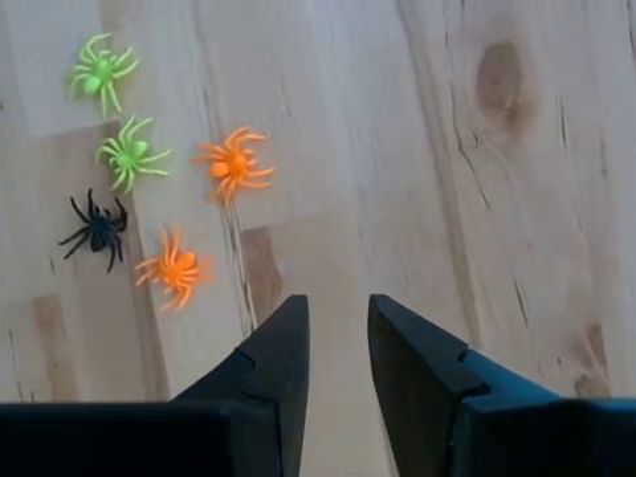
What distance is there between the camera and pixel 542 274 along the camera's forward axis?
0.166 metres

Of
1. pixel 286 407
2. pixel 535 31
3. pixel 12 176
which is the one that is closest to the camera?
pixel 286 407

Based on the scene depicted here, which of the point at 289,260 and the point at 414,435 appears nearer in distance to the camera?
the point at 414,435

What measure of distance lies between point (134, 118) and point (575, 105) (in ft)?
0.570

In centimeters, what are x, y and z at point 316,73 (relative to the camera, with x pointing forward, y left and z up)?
(17.0, 0.1, 6.5)

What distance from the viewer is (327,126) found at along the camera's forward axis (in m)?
0.171

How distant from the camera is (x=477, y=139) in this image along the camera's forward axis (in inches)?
6.53

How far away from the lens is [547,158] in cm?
16.4

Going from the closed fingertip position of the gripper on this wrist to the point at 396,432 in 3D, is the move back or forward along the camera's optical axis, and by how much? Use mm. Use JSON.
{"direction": "back", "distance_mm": 26}

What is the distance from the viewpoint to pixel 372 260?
0.172 m

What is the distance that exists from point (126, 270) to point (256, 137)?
0.263 feet

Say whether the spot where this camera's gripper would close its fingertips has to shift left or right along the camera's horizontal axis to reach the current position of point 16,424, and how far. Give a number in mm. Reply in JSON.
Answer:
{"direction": "left", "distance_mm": 30}

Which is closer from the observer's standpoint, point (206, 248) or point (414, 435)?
point (414, 435)

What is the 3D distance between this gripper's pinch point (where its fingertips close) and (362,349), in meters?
0.070

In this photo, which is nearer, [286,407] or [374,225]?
[286,407]

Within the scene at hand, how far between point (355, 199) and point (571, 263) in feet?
0.278

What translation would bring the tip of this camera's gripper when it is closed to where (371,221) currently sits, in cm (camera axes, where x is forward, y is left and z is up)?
(6.1, -1.5, 2.5)

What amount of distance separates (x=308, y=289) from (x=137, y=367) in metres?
0.083

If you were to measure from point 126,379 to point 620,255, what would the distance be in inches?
8.08

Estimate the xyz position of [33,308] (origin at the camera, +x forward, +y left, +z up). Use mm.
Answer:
(186, 128, -31)

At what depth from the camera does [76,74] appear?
0.179 metres

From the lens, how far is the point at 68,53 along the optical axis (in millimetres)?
179

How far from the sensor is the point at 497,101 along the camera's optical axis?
0.165 m

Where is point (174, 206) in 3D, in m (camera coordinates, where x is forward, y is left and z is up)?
(0.178, 0.060, 0.014)

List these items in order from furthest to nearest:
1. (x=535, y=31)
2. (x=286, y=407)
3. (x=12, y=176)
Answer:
(x=12, y=176)
(x=535, y=31)
(x=286, y=407)

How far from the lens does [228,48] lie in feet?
0.566

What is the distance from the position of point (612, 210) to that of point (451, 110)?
0.070 m
